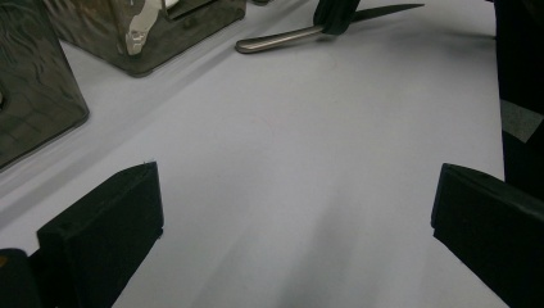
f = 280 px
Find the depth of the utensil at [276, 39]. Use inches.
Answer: 10.1 inches, roughly.
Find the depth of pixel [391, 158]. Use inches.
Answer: 7.6 inches, roughly.
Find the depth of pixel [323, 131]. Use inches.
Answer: 7.9 inches, roughly.
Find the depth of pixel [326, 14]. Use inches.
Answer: 10.4 inches, roughly.
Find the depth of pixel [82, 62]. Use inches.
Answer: 8.4 inches, roughly.
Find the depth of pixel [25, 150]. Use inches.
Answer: 6.0 inches, roughly.
